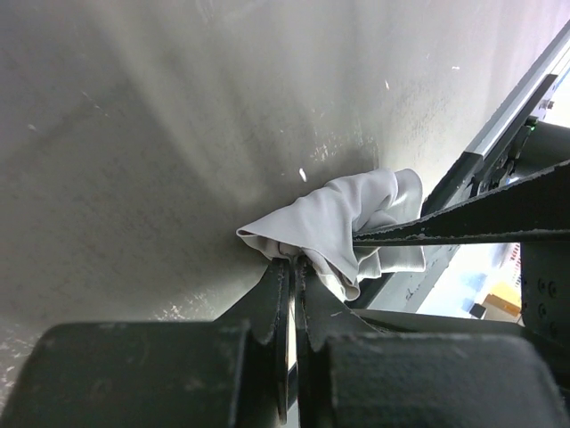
[request] What's the sideways correction so the jaws line up with the cloth at pixel <317, 226> in cm? Leave out the unit. Use signs: + is right.
[reply] 1.0
